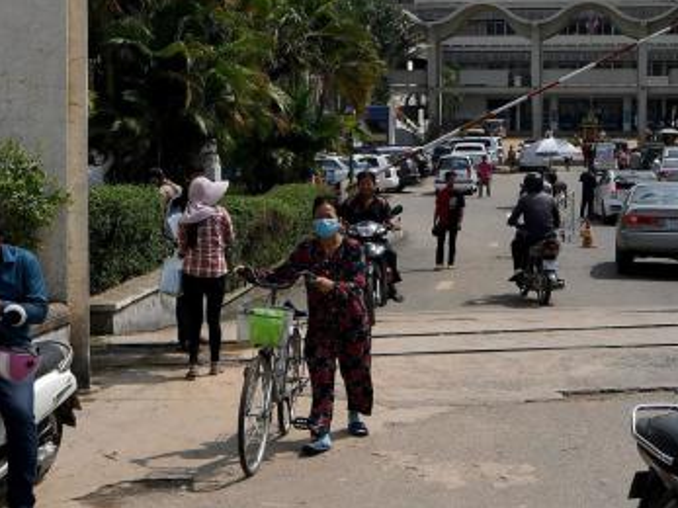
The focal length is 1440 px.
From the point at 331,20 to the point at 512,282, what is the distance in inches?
771

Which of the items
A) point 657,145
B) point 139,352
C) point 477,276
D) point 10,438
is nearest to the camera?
point 10,438

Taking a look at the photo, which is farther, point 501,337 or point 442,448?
point 501,337

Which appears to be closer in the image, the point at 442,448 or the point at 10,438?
the point at 10,438

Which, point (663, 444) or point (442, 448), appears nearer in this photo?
point (663, 444)

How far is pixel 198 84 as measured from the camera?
64.4ft

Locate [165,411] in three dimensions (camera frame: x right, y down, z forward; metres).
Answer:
(-1.26, 1.13, 10.39)

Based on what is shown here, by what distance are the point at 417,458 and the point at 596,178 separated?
25.4 m

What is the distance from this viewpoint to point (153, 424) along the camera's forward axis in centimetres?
992

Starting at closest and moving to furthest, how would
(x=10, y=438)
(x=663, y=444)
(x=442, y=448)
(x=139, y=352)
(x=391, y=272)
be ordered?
(x=663, y=444)
(x=10, y=438)
(x=442, y=448)
(x=139, y=352)
(x=391, y=272)

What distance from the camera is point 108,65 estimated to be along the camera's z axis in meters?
19.6

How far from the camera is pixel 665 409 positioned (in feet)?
18.6

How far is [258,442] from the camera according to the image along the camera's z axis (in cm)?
864

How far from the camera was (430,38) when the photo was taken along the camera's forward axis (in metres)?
68.6

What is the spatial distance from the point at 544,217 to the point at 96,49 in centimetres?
683

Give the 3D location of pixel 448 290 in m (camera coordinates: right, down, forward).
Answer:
(1.51, 0.49, 19.96)

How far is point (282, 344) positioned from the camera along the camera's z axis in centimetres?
916

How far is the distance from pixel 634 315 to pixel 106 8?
9.98 m

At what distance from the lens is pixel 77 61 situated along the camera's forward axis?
10850mm

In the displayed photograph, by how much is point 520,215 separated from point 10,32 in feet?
29.9

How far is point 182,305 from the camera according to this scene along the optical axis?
11985mm

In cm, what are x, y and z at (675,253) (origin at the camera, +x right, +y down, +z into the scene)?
(486, -2, 2092)

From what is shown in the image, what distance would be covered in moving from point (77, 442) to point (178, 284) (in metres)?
3.37
